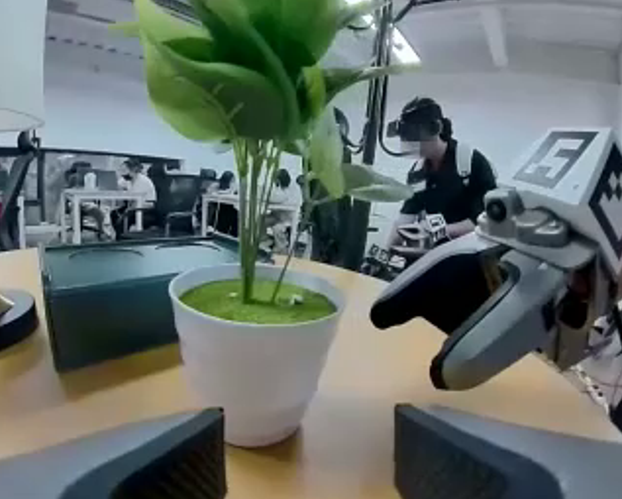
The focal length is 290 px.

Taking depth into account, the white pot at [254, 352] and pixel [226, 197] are 4.0 m apart.
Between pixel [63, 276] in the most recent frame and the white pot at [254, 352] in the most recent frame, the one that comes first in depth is the white pot at [254, 352] in the most recent frame.
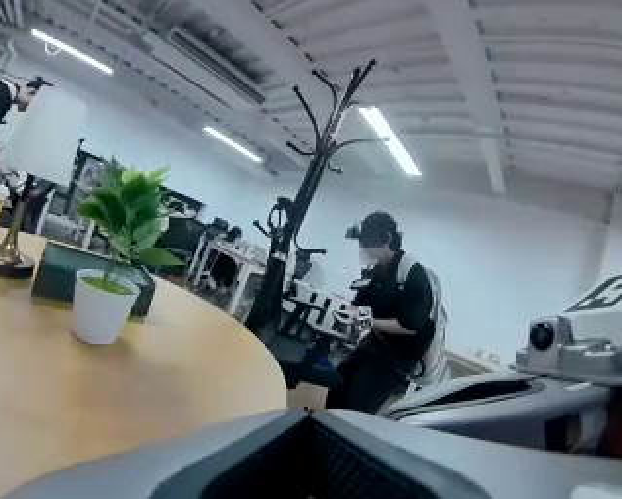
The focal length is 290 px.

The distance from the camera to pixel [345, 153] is 4.8 m.
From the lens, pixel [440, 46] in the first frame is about 3.1 m away.
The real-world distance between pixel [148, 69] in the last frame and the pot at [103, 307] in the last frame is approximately 5.4 m.
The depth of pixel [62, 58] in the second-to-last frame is 3.2 m.
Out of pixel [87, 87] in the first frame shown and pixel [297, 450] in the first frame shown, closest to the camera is pixel [297, 450] in the first frame shown.
